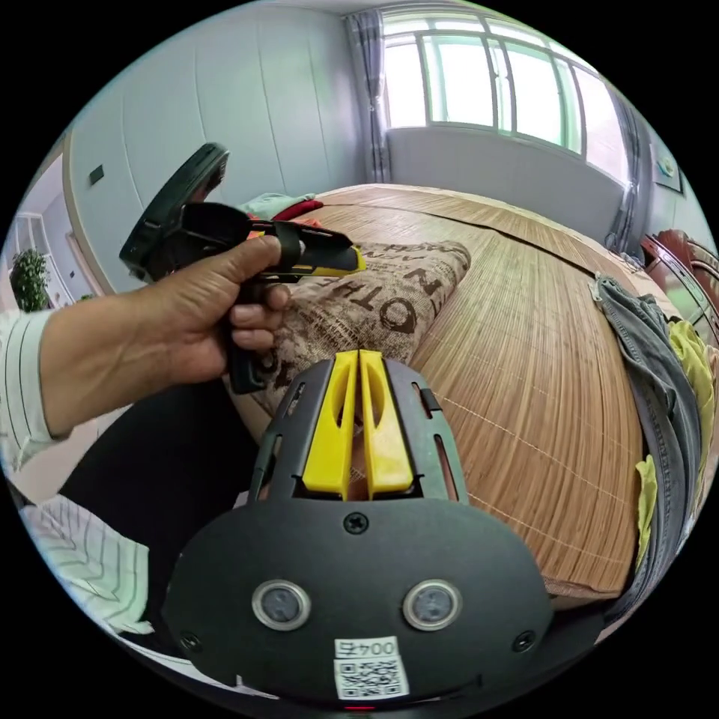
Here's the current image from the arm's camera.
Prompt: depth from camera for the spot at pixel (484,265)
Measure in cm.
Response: Seen from the camera, the spot at pixel (484,265) lies at a depth of 35.2 centimetres.

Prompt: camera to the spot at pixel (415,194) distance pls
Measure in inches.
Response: Measured from the camera, the spot at pixel (415,194) is 34.0 inches away.

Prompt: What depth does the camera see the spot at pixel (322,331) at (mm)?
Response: The distance from the camera to the spot at pixel (322,331) is 173 millimetres.

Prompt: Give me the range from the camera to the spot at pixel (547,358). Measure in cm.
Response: The spot at pixel (547,358) sits 20.6 centimetres from the camera.

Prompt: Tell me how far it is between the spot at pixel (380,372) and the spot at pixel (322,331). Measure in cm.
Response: The distance from the spot at pixel (380,372) to the spot at pixel (322,331) is 8.7 centimetres.

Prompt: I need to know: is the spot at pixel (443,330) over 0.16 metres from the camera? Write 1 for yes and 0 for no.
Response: 1

